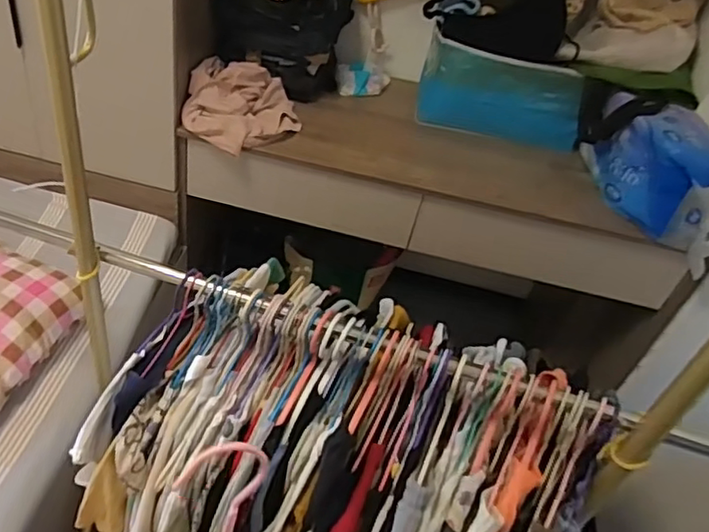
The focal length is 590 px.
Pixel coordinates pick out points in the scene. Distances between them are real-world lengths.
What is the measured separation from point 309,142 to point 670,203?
28.18 inches

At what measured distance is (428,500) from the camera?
83.0cm

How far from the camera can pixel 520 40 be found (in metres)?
1.31

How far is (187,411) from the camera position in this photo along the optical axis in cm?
85.4

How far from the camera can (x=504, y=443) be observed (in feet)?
2.88

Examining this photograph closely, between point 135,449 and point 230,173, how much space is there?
2.353 ft

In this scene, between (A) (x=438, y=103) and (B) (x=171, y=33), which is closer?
(B) (x=171, y=33)

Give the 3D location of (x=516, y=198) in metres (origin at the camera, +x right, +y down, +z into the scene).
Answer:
(0.343, -0.153, 1.344)

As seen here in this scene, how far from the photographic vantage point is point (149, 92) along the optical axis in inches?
47.01

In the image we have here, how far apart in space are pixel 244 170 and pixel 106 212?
0.36m

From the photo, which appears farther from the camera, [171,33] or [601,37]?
[601,37]

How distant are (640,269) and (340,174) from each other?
0.67 metres

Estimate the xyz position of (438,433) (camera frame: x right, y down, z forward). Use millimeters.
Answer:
(108, 225, 866)

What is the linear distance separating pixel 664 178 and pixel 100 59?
1.13 metres

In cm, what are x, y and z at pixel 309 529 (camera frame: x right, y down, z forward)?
(-6.5, 34.3, 82.1)

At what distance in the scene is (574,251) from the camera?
142.8 centimetres

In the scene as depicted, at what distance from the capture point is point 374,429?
0.86 metres

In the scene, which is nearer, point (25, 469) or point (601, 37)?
point (25, 469)

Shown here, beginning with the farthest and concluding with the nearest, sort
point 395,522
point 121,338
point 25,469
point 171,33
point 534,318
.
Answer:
point 534,318, point 121,338, point 171,33, point 25,469, point 395,522

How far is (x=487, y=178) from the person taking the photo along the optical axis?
1374mm

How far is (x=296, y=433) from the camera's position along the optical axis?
2.767 ft

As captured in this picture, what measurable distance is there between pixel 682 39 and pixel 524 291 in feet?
2.98

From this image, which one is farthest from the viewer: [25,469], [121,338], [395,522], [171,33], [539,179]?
[539,179]
